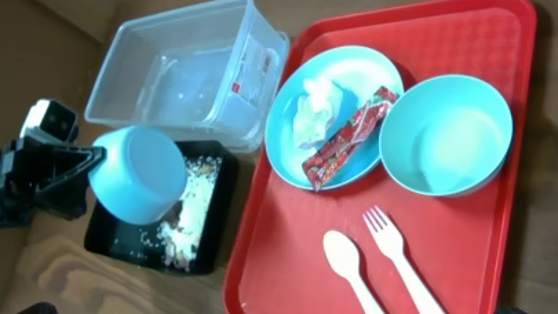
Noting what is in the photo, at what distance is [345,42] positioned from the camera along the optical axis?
0.582 m

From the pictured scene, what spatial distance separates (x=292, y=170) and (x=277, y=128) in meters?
0.065

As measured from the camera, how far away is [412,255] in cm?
43.2

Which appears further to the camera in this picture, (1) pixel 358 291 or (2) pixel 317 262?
(2) pixel 317 262

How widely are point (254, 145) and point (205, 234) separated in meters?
0.135

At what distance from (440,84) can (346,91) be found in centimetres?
13.5

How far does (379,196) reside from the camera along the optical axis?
0.475m

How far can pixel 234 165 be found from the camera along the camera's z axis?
1.981ft

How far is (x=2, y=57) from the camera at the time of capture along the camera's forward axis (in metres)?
0.896

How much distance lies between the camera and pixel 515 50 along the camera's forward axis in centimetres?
44.5

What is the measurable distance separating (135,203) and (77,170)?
7.1cm

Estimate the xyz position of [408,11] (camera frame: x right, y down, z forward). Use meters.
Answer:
(0.153, -0.171, 0.528)

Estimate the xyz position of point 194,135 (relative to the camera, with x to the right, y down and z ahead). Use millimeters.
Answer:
(-115, -29, 611)

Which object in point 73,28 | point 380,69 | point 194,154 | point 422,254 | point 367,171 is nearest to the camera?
point 422,254

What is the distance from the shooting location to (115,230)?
0.730 meters

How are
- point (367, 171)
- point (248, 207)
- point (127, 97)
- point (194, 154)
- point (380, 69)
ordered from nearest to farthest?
1. point (367, 171)
2. point (380, 69)
3. point (248, 207)
4. point (194, 154)
5. point (127, 97)

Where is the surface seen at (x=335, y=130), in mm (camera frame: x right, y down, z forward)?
(66, -31, 525)

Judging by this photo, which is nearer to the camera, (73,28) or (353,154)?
(353,154)

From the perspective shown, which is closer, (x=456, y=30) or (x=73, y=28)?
(x=456, y=30)

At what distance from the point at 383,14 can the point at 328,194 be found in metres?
0.230

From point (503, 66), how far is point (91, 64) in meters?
0.889

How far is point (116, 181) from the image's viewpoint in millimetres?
466

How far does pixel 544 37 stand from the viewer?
435mm
